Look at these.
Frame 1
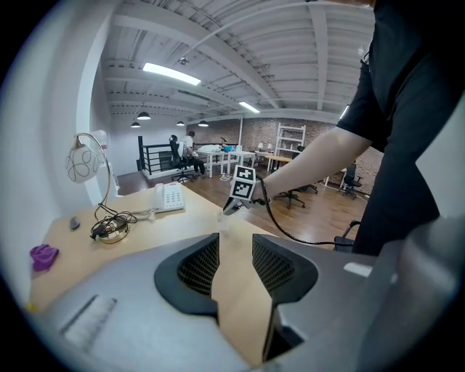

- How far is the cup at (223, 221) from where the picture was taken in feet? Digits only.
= 1.4
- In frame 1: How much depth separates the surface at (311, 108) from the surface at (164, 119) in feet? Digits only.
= 4.6
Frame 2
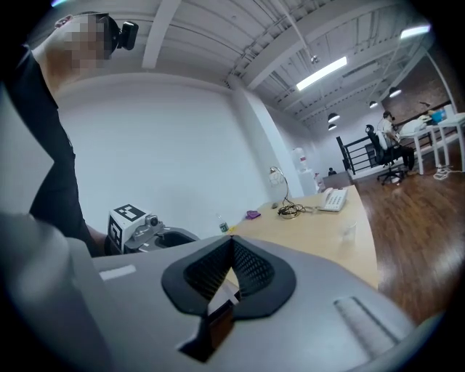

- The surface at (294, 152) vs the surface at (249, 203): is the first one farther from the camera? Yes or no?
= Yes
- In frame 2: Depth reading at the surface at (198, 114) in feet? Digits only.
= 3.6
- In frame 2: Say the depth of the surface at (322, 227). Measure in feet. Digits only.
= 1.5
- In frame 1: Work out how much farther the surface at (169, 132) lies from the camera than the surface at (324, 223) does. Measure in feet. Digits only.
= 11.4
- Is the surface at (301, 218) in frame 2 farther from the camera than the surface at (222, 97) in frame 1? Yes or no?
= No
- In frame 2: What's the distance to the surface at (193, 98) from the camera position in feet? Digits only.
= 3.6
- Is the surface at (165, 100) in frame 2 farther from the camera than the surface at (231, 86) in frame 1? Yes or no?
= No
